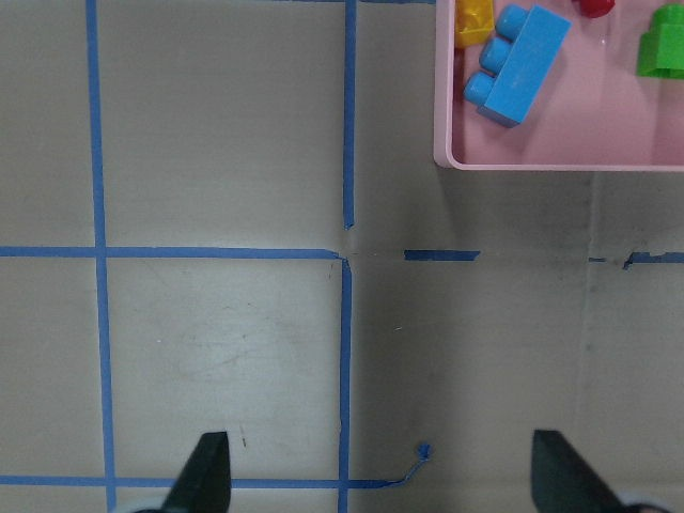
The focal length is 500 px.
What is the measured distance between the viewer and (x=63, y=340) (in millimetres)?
488

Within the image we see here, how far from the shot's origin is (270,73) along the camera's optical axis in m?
0.452

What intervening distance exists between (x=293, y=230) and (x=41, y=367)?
0.285m

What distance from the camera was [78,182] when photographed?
46.6 centimetres

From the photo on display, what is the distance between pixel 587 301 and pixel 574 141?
157 millimetres

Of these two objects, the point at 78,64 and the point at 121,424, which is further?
the point at 121,424

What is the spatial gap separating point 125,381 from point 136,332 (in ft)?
0.168

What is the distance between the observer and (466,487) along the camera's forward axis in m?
0.516

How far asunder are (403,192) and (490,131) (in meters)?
0.097

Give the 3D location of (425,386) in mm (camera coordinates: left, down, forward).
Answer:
(-75, 131, 500)

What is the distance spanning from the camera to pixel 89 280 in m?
0.480

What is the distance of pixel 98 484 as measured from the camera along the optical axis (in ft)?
1.663

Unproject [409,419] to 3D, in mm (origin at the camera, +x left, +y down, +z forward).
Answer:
(-60, 166, 504)

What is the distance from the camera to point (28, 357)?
49.1 cm

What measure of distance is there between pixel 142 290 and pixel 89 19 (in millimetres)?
248

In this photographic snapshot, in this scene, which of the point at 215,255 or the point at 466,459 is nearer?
the point at 215,255

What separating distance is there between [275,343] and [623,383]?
14.07 inches

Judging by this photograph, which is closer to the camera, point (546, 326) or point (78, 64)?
point (78, 64)

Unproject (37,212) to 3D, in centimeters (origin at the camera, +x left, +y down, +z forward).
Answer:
(29.5, -4.1, 47.1)

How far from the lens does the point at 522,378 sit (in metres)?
0.504

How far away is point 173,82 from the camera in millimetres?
452
